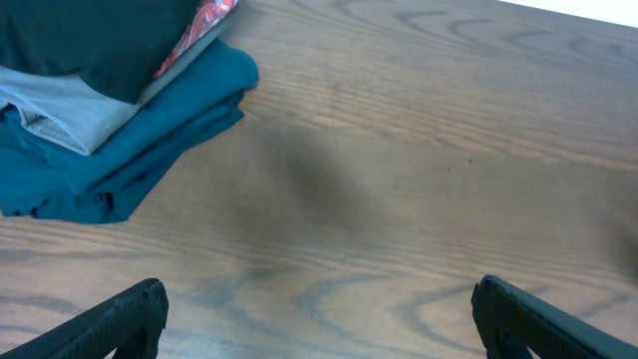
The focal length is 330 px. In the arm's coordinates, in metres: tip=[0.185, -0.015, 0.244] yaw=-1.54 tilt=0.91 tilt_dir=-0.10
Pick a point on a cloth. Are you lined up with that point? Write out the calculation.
Cloth: pixel (61, 184)
Spot straight below the gripper: (275, 322)
Offset right in the image ≈ -0.217 m
Offset up in the image ≈ 0.118 m
Image right, in the arm's axes = (cos(yaw), sin(yaw)) = (cos(-1.54), sin(-1.54)) = (0.031, -1.000)
Image up, in the arm's axes = (-sin(yaw), cos(yaw)) = (1.000, 0.031)
Move = offset right * image right + offset up * image up = -0.217 * (0.031, -1.000) + 0.118 * (1.000, 0.031) = (0.111, 0.221) m
Goal = tip + move = (0.185, -0.015) + (0.111, 0.221) = (0.296, 0.206) m
Length of the move = sqrt(0.111^2 + 0.221^2) = 0.247 m
Lined up (within 0.02 m)? 0.247 >= 0.02, so no
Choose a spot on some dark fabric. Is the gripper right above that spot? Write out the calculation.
Dark fabric: pixel (110, 39)
Spot straight below the gripper: (275, 322)
Offset right in the image ≈ -0.150 m
Offset up in the image ≈ 0.196 m
Image right, in the arm's axes = (cos(yaw), sin(yaw)) = (cos(-1.54), sin(-1.54)) = (0.031, -1.000)
Image up, in the arm's axes = (-sin(yaw), cos(yaw)) = (1.000, 0.031)
Move = offset right * image right + offset up * image up = -0.150 * (0.031, -1.000) + 0.196 * (1.000, 0.031) = (0.191, 0.156) m
Goal = tip + move = (0.185, -0.015) + (0.191, 0.156) = (0.376, 0.141) m
Length of the move = sqrt(0.191^2 + 0.156^2) = 0.247 m
Lined up (within 0.02 m)? 0.247 >= 0.02, so no
